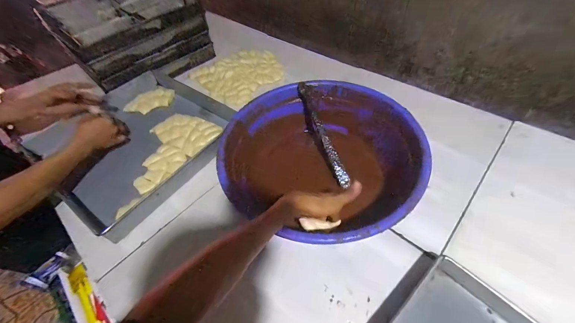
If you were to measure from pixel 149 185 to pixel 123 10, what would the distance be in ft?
2.36

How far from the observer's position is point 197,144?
0.72 meters

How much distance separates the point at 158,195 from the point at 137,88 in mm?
519

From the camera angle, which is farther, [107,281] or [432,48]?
[432,48]

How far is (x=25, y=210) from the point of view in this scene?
569mm

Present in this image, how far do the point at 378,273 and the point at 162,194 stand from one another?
0.52 meters

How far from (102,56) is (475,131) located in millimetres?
1147

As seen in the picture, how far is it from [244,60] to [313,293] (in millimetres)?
863

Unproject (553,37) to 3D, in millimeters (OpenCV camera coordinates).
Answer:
(854, -398, 803)

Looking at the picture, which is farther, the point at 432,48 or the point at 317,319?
the point at 432,48

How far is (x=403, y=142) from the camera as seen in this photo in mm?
550

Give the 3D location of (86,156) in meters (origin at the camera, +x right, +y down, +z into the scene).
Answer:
(-0.515, -0.012, 0.640)

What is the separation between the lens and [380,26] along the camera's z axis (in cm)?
114.5

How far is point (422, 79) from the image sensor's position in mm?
1128

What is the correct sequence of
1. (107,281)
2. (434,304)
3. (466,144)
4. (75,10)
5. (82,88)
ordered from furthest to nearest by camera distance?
(75,10) > (82,88) > (466,144) > (107,281) > (434,304)

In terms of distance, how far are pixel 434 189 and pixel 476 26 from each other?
2.427 ft

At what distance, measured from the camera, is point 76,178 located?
0.65 m

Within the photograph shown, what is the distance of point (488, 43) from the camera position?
0.92 meters

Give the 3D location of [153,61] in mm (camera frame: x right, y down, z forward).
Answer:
(-493, -367, 919)

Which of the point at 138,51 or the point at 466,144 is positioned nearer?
the point at 466,144

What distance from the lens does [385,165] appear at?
585mm

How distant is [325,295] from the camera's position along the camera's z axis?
18.94 inches

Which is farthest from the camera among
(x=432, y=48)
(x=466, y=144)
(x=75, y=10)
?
(x=432, y=48)
